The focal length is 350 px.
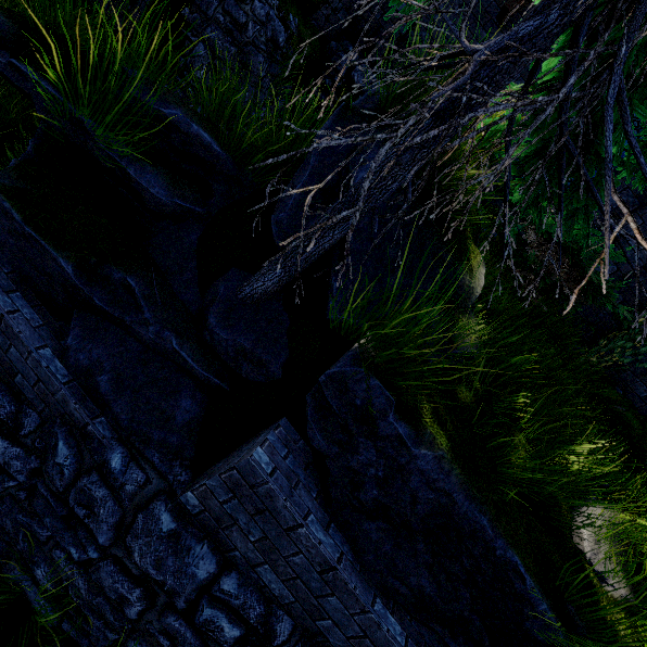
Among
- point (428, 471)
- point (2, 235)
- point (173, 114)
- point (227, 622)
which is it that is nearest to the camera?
point (428, 471)

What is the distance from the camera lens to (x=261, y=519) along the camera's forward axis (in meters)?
2.41

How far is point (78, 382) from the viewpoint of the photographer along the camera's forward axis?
2943 millimetres

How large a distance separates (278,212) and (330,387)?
1.73m

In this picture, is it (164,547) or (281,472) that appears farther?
(164,547)

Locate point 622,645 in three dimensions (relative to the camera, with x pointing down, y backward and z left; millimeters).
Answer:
(1933, -2063, -1794)

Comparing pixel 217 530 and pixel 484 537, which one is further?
pixel 217 530

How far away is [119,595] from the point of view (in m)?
2.76

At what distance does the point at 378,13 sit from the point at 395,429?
29.3 feet

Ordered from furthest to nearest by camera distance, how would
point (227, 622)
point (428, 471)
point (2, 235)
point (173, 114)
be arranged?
1. point (173, 114)
2. point (2, 235)
3. point (227, 622)
4. point (428, 471)

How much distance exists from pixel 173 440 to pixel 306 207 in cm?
223

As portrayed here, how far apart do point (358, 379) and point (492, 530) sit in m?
1.34

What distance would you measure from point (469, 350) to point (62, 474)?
11.8 feet

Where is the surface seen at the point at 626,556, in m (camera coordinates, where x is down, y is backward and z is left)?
(1.95, -2.89, -2.53)

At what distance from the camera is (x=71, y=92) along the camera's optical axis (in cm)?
282

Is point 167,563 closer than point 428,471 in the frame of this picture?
No

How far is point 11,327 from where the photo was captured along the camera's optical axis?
284 cm

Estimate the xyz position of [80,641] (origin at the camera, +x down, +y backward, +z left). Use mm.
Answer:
(2860, -3019, 2184)

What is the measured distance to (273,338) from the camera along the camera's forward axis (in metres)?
2.97

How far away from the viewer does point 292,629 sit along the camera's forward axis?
2.60m

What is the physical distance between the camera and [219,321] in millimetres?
2997

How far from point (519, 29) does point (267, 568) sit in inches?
145

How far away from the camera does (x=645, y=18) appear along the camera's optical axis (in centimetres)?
203
